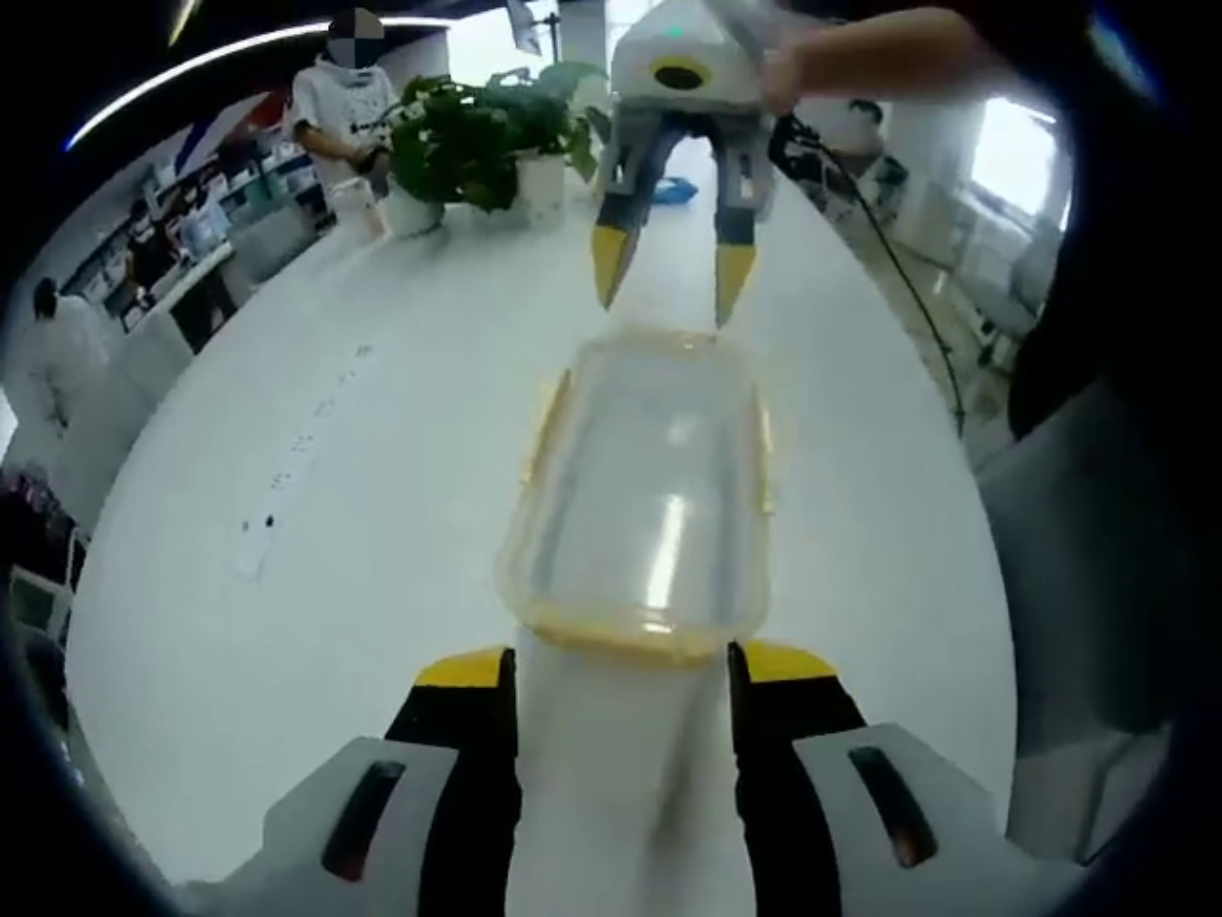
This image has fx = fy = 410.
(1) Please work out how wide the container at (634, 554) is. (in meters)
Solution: 0.160 m
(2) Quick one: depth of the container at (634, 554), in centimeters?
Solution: 23.1 cm
